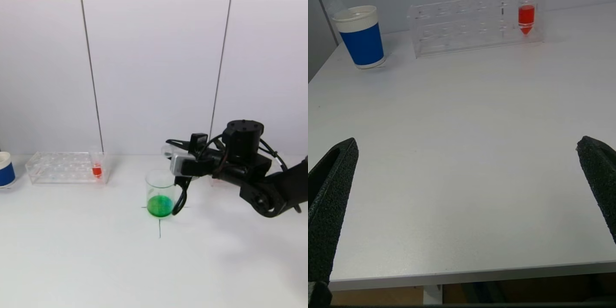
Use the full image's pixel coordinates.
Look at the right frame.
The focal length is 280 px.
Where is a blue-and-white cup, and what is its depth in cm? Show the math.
Location: (361, 37)
Edge pixels: (342, 41), (380, 34)
Apparent span = sqrt((380 - 342)**2 + (41 - 34)**2) = 39 px
Actual span ~ 7.0 cm
Depth = focal length * actual span / apparent span = 280 * 7.0 / 39 = 50.3 cm
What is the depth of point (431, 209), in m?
0.269
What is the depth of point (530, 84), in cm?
41.3
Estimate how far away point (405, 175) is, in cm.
30.8
